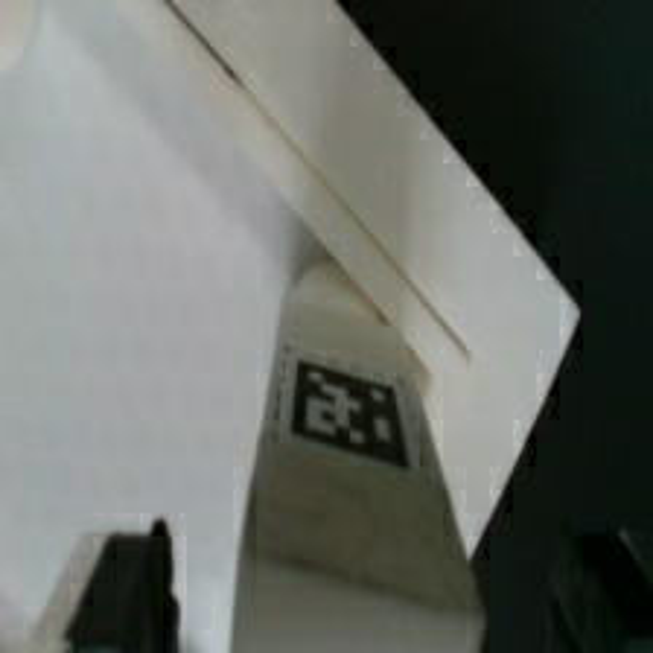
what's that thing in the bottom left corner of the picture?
it's a dark, blurry piece that looks like the tip of one of the gripper's fingers.
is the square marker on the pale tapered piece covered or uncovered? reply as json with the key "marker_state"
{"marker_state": "uncovered"}
The leg at (x=351, y=438) to the spot at (x=511, y=91), how far? A rough figure will do. Reply in plain English.
Just about 89mm.
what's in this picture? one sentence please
a blurry close-up of a pale tapered piece with a black and white square marker on it, resting against a white panel with a raised edge and a thin groove, with a dark background on the right.
Is the spot at (x=523, y=362) less than 300mm from the camera? Write 1 for yes and 0 for no.
1
